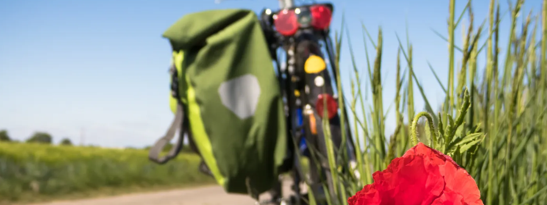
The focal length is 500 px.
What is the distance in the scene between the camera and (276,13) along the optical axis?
7.36 ft

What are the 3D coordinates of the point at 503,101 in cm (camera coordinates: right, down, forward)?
(46, 0, 103)

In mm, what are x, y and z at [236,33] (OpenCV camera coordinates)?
(-149, -272, 1993)

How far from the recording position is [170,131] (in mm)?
2087

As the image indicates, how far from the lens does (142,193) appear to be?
8.08 metres

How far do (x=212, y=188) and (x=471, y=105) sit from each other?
901cm

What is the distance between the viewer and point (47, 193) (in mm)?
6584

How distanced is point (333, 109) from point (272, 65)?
316 millimetres

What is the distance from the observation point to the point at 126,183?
341 inches

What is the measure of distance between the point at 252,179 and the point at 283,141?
198mm

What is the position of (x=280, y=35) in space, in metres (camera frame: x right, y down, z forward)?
(0.03, -0.30, 2.23)

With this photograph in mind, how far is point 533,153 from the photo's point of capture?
937 mm

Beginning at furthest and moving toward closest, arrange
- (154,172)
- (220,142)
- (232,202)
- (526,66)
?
(154,172)
(232,202)
(220,142)
(526,66)

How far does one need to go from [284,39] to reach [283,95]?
0.80 ft

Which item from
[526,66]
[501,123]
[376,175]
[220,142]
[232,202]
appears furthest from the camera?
[232,202]

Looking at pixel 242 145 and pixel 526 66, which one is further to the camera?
pixel 242 145

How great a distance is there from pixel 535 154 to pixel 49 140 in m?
19.1

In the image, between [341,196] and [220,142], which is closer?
[341,196]

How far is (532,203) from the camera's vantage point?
0.90 m

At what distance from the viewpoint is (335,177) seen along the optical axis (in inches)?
37.7

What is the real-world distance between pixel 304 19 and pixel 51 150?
909cm

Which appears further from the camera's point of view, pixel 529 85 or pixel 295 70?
pixel 295 70

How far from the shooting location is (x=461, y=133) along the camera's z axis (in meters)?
0.53
